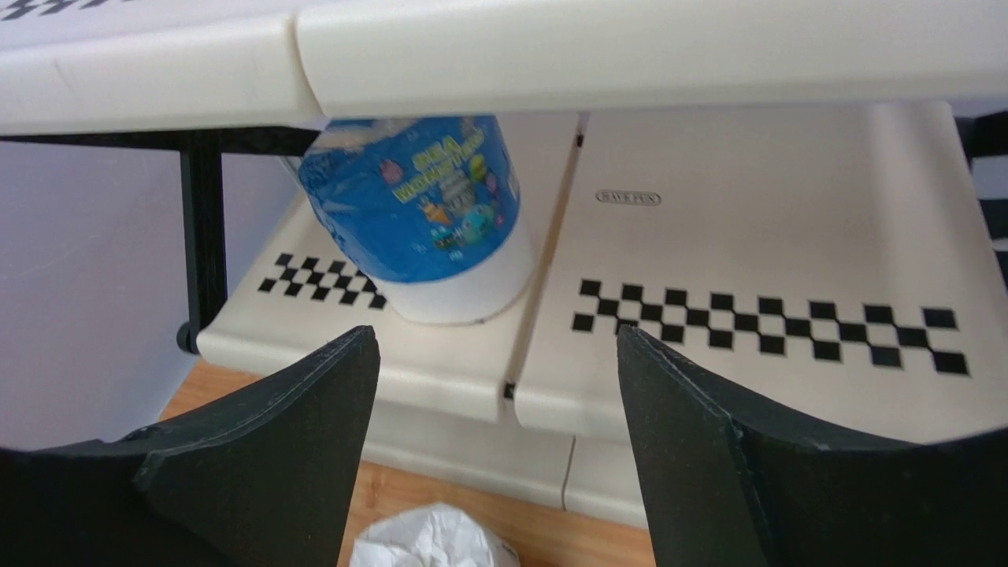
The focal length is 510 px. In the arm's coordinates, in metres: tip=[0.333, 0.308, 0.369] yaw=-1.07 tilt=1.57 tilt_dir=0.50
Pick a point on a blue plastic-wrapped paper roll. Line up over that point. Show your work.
Blue plastic-wrapped paper roll: at (407, 178)
Spot straight below the gripper: (562, 478)
Offset right in the picture ≈ -0.042 m
Offset up in the picture ≈ 0.095 m
Picture right, in the arm's axes = (cos(yaw), sin(yaw)) = (cos(-1.07), sin(-1.07)) = (0.480, -0.877)
Picture up, in the arm's axes = (-sin(yaw), cos(yaw)) = (0.877, 0.480)
Move = offset right × picture right + offset up × picture up = -0.042 × (0.480, -0.877) + 0.095 × (0.877, 0.480) = (0.063, 0.082) m
New position = tip + move = (0.333, 0.308) + (0.063, 0.082) = (0.396, 0.390) m
Length of the move = √(0.063² + 0.082²) = 0.103 m
Lined up before the move (within 0.02 m)? 0.103 ≥ 0.02, so no
